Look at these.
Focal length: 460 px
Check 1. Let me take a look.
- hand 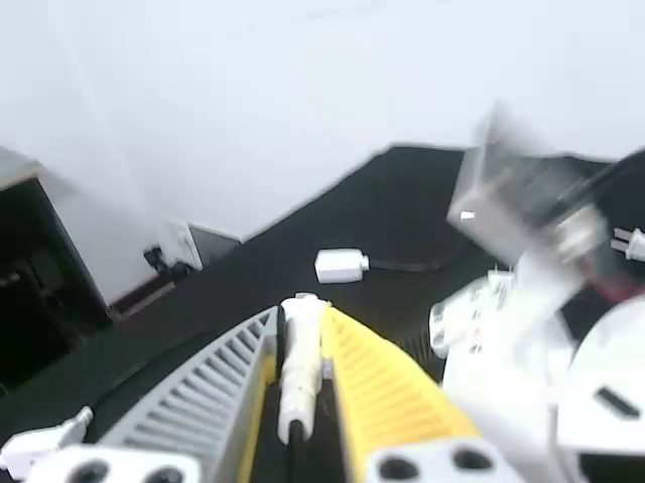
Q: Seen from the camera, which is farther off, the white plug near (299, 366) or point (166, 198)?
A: Point (166, 198), it's more distant.
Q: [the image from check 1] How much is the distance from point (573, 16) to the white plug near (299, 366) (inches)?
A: Looks like 25.8 in.
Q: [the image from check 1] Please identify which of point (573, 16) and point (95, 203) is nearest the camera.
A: The closer one is point (573, 16).
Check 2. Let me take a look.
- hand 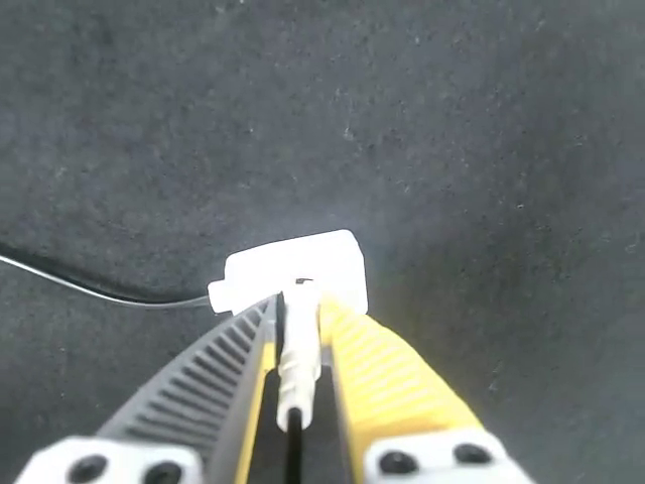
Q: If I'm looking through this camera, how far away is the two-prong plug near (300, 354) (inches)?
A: Looks like 4.7 in.
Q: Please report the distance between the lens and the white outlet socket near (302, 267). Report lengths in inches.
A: That's 6.6 in.
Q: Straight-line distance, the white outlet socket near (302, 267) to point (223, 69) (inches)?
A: Estimated: 2.8 in.
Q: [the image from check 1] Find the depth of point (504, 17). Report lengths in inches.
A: Its depth is about 25.1 in.
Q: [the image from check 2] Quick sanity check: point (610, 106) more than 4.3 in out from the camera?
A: Yes.
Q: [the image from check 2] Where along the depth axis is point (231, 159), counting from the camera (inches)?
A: That's 6.3 in.
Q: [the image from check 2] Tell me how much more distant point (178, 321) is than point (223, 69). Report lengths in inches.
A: Close to 1.3 in.
